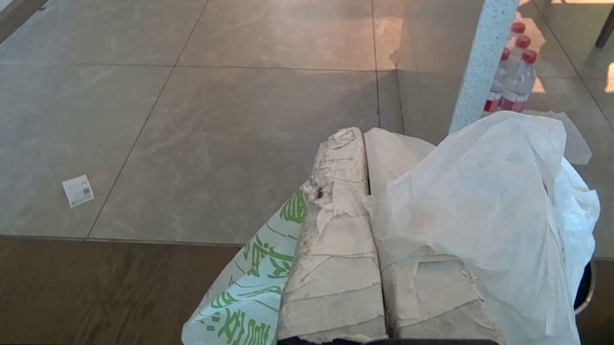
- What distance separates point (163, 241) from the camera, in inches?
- 33.9 in
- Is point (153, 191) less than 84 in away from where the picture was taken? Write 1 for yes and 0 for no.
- 1
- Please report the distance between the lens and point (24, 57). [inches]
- 52.3 in
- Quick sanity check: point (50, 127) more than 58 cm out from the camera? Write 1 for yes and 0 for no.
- 1
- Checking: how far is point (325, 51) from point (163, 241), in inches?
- 30.3 in
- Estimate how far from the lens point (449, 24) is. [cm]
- 61.6 cm
